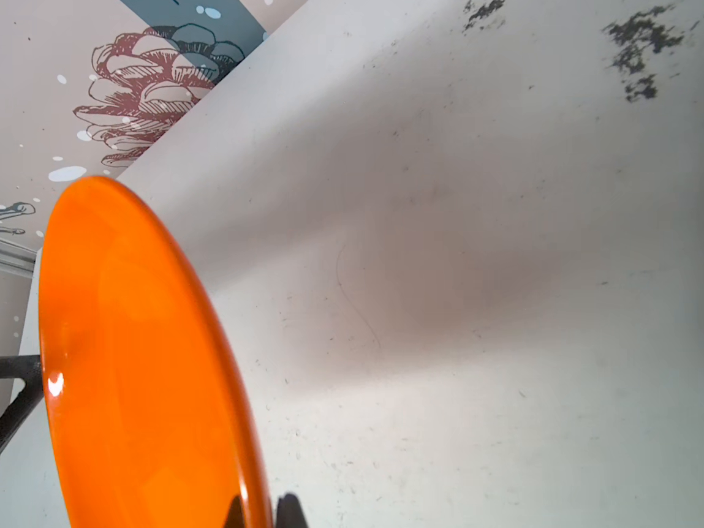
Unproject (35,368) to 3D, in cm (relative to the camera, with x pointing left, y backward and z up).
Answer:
(15.6, -17.4, -4.8)

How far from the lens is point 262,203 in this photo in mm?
356

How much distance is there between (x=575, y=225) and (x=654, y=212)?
0.093ft

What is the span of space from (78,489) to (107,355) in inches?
2.30

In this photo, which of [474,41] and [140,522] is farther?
[474,41]

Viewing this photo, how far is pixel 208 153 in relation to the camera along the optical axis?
426mm

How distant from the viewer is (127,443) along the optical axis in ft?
0.481

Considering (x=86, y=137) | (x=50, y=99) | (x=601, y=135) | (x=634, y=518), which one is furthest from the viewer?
(x=86, y=137)

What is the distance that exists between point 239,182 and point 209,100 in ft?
0.448

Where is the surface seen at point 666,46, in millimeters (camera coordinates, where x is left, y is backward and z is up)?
(-141, -231, 94)

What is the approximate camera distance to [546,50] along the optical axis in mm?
261

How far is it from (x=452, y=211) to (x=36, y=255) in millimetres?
798

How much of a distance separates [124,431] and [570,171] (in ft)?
0.783

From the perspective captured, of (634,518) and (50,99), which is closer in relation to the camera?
(634,518)

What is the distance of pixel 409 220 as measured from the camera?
0.901ft

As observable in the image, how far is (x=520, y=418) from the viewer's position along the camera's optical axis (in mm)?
213

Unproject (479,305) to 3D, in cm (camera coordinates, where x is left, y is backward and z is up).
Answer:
(-6.4, -23.8, -2.1)

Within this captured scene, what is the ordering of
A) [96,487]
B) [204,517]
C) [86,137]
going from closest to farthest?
[204,517]
[96,487]
[86,137]

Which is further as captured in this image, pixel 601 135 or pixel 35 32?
pixel 35 32

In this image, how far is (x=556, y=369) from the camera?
0.213 metres

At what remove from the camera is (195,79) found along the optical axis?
18.28 inches

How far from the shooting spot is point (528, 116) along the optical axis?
0.256 metres
